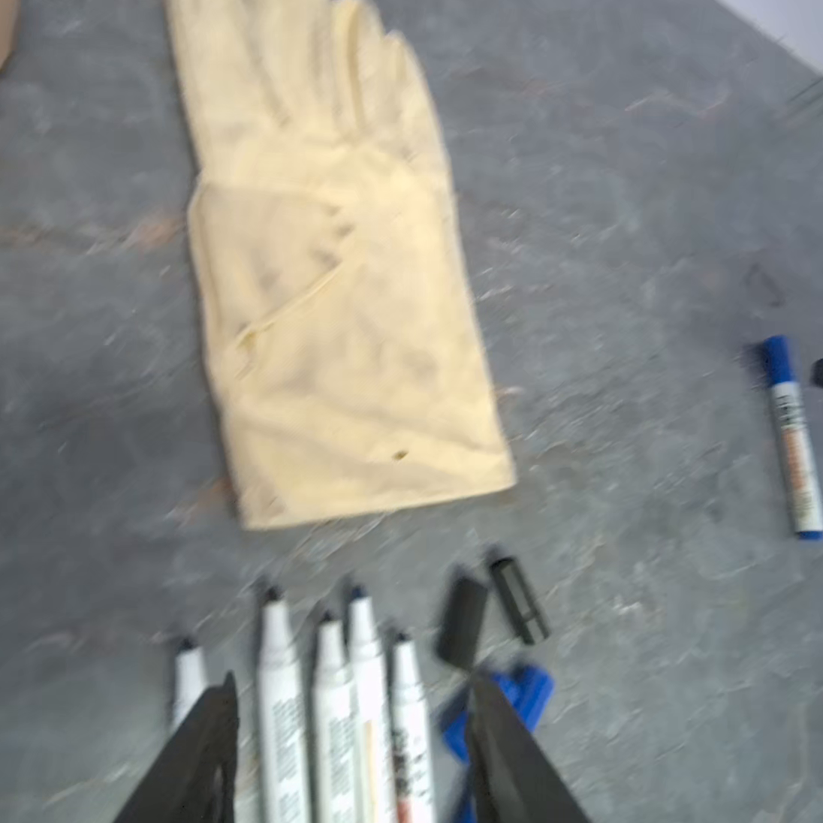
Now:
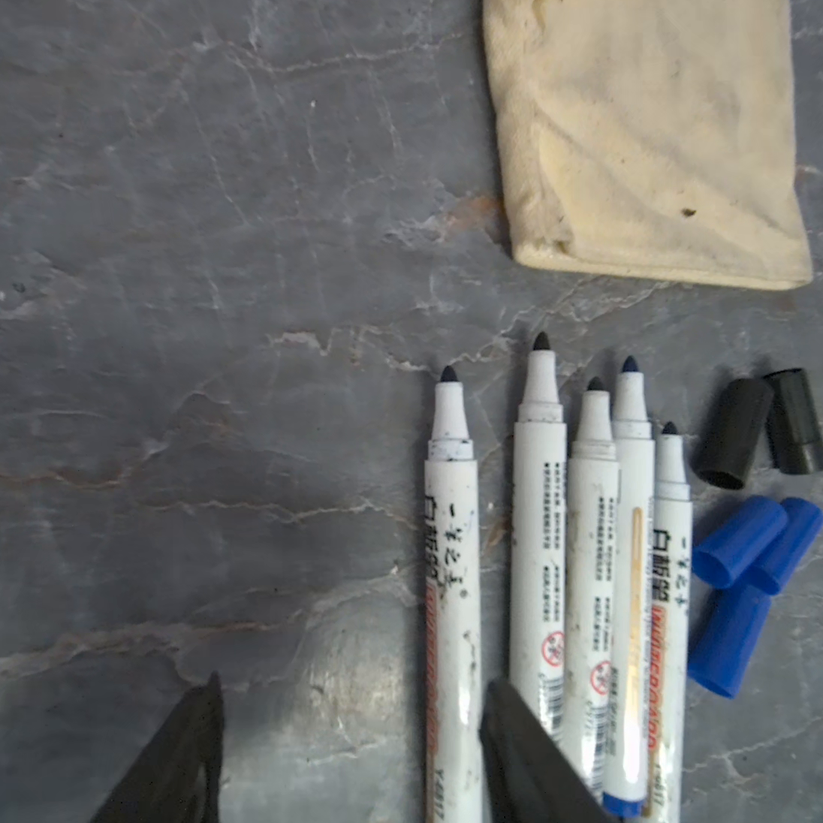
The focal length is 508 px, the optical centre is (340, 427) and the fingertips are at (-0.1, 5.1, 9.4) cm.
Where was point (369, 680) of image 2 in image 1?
out of view
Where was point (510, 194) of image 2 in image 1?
[234, 484]
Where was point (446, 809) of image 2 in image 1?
out of view
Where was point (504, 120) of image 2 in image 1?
[225, 429]
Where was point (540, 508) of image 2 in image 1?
[273, 746]
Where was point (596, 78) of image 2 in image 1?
[305, 377]
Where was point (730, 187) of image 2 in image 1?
[435, 427]
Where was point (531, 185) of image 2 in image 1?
[246, 478]
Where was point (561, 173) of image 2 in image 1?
[274, 461]
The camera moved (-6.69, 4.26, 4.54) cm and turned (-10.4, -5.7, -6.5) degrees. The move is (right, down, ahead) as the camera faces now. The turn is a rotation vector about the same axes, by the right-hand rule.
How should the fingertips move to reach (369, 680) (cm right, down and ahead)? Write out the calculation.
Same point in image 1: out of view, so can't triangulate
Depth by eye ≈ 13.3 cm
Right of the camera ≈ 0.8 cm
Down from the camera ≈ 6.2 cm
Offset = (right, down, depth) − fingertips = (0.8, 6.2, 13.3) − (-0.1, 5.1, 9.4) = (0.9, 1.1, 3.9) cm
Between the fingers? no
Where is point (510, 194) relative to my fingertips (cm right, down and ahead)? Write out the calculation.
Same point in image 1: (234, 484)
Lens distortion: small
With the camera's turn undone = (234, 484) rotated by (10.4, 5.7, 6.5) degrees = (286, 382)
Shift in x = 286 − 510 = -224 px
Pixels from centre = 286 − 340 = -54 px
Depth = (focal length × move right − pixels from centre × move ahead) / shift = (508 × (-6.69) − (-54) × 4.54) / (-224) = (-3398.52 − (-245.16)) / (-224) = -3153.36 / (-224) = 14.1 cm
Right of the camera ≈ 4.7 cm
Down from the camera ≈ -6.0 cm
Offset = (right, down, depth) − fingertips = (4.7, -6.0, 14.1) − (-0.1, 5.1, 9.4) = (4.8, -11.1, 4.7) cm
Between the fingers? no
